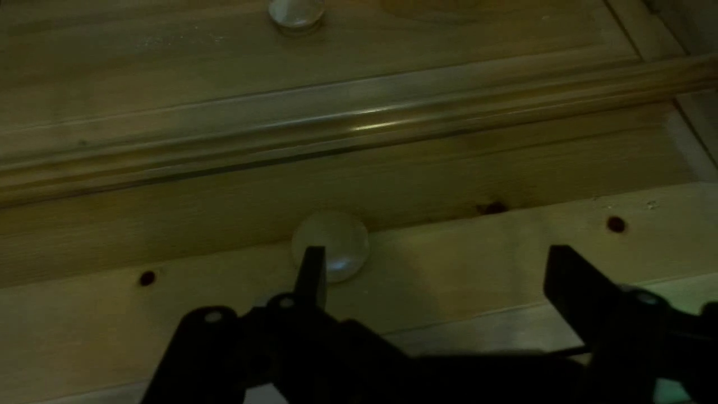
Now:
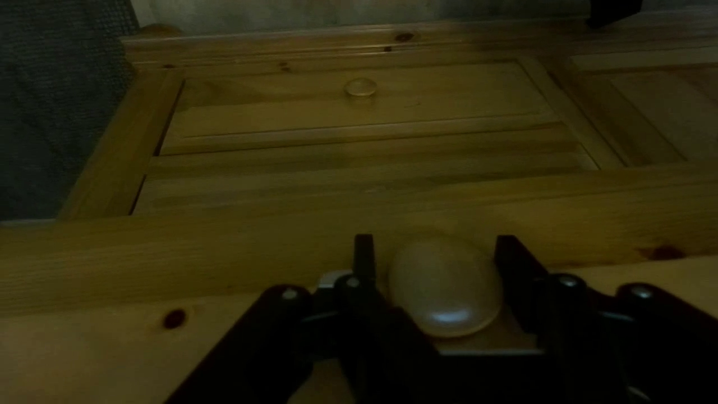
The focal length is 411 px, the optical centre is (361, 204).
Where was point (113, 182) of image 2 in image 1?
out of view
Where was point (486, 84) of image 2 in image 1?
out of view
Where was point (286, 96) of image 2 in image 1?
out of view
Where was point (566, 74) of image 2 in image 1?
out of view
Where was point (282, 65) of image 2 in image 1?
out of view
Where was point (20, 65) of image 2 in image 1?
out of view
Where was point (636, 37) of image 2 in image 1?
out of view
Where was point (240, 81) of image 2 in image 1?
out of view
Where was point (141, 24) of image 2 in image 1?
out of view
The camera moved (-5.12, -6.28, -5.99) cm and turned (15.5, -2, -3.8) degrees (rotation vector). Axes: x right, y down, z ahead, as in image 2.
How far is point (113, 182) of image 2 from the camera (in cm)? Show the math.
Match in image 1: out of view, so can't triangulate
Depth ≈ 46.3 cm
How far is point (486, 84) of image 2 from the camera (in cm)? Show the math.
Match in image 1: out of view, so can't triangulate
Depth ≈ 60.7 cm
